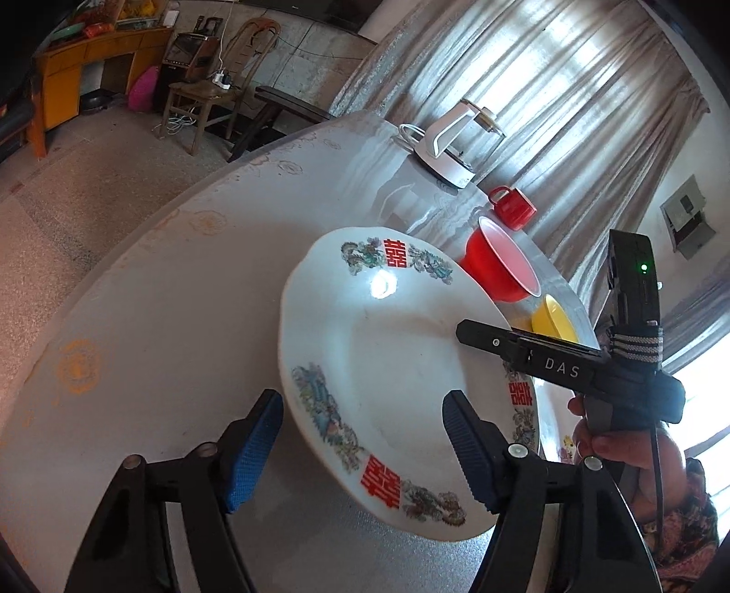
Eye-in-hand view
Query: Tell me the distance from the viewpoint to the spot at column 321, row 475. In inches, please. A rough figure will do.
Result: Approximately 5in
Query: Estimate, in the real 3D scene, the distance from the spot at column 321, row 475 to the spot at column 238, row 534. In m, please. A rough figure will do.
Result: Approximately 0.05m
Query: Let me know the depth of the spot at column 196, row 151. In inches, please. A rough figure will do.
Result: Approximately 52in
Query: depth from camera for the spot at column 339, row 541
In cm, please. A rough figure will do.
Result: Approximately 10cm
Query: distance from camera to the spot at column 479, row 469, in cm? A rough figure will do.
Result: Approximately 7cm
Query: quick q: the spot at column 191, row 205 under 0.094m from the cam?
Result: No
